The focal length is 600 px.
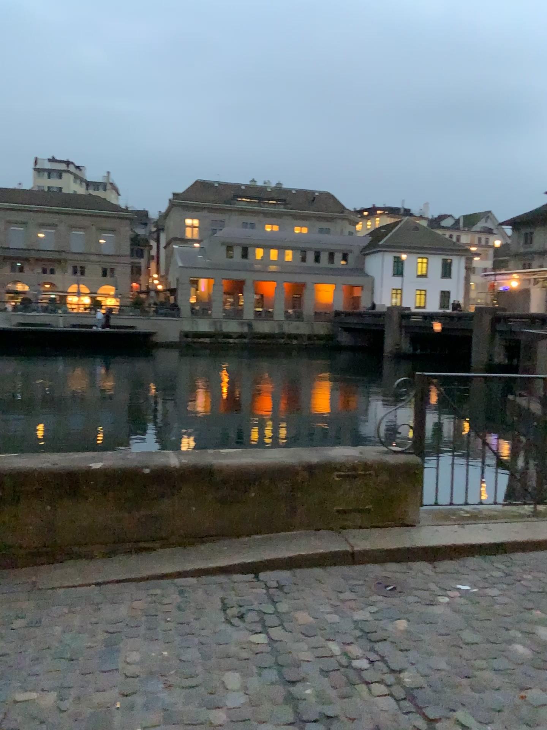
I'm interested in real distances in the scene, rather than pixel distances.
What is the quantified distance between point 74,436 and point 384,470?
2084mm

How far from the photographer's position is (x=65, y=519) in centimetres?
365

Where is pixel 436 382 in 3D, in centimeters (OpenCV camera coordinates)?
(118, 18, 434)

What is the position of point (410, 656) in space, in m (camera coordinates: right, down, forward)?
(0.59, 1.28, 2.58)

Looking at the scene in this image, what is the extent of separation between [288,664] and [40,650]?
107 cm

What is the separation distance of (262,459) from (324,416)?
1.81 feet

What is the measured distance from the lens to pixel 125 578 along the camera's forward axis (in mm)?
3375

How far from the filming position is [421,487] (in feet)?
14.0

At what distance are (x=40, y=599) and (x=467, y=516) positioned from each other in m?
2.81

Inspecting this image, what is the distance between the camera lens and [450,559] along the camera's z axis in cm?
373

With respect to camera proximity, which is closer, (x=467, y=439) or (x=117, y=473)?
(x=117, y=473)

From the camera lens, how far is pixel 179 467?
385 centimetres

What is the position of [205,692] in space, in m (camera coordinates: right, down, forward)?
(-0.26, 1.28, 2.30)

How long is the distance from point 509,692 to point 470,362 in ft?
7.95

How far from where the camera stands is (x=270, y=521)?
12.8 feet

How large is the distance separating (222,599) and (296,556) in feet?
2.26

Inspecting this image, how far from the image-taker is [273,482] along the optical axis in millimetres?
3943

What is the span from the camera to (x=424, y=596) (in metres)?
3.19

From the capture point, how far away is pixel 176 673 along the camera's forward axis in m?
2.43
